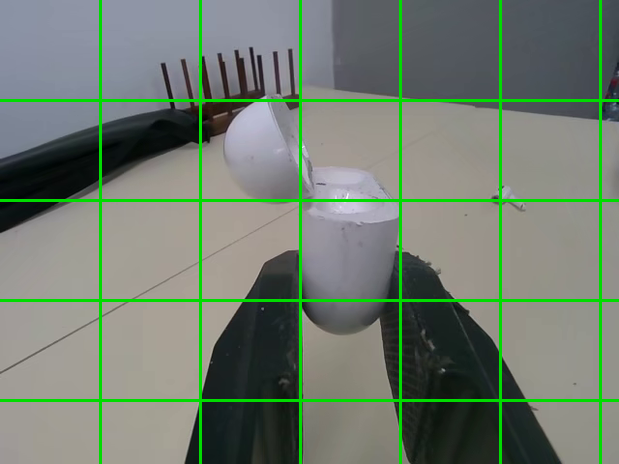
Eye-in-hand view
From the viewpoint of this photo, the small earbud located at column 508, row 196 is thirty-two centimetres away.
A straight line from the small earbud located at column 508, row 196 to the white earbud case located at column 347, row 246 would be thirty centimetres long.
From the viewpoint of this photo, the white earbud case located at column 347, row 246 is seven centimetres away.
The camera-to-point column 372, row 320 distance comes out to eight centimetres.
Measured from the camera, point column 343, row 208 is eight centimetres away.
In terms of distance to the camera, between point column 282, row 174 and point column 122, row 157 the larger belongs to point column 122, row 157.
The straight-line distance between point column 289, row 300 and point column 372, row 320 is two centimetres.
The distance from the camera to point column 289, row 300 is seven centimetres.
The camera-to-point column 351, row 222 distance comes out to seven centimetres.
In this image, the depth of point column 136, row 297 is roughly twenty-six centimetres.
